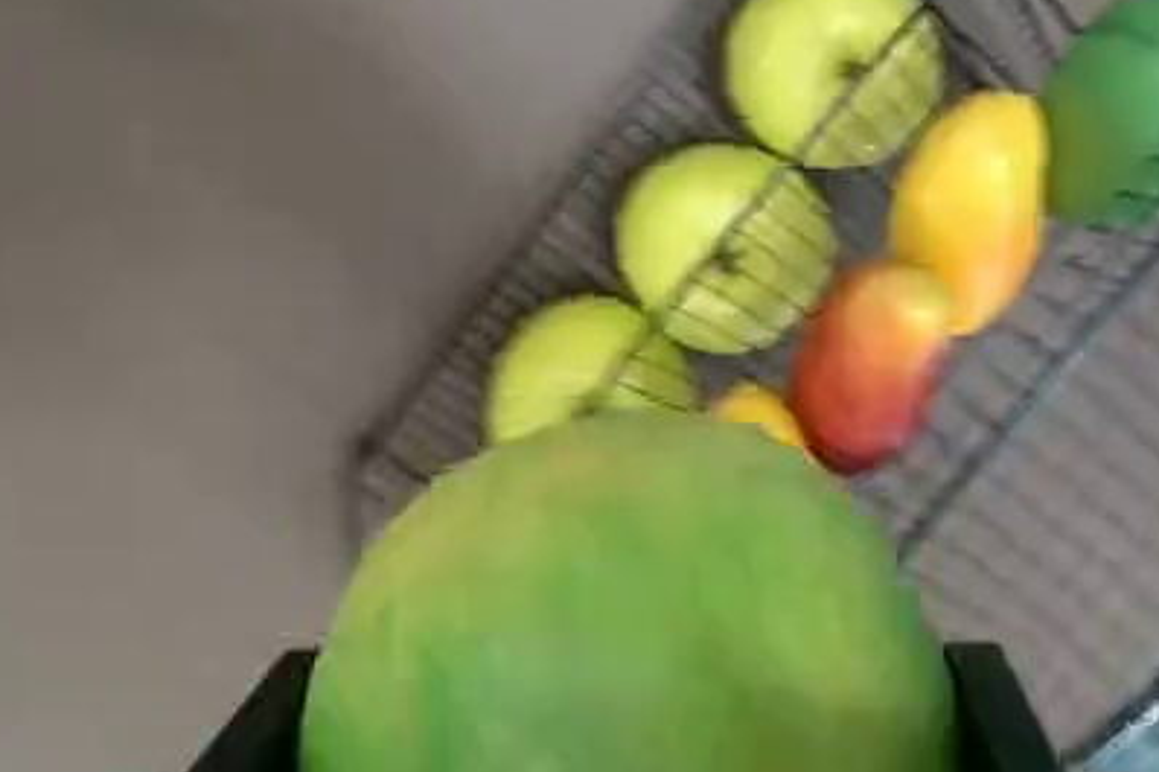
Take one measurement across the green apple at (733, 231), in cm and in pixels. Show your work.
Physical span ≈ 10.2 cm
Opposite edges: (654, 311), (794, 171)
Apparent span = sqrt((794 - 654)^2 + (311 - 171)^2) = 198 px
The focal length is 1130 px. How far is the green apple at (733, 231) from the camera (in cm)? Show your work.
Depth = focal length * physical span / apparent span = 1130 * 10.2 / 198 = 58.2 cm
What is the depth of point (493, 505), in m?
0.126
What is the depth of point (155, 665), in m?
0.668
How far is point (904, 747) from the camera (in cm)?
11.8
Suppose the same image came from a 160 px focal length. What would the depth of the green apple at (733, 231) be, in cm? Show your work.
Depth = focal length * physical span / apparent span = 160 * 10.2 / 198 = 8.2 cm
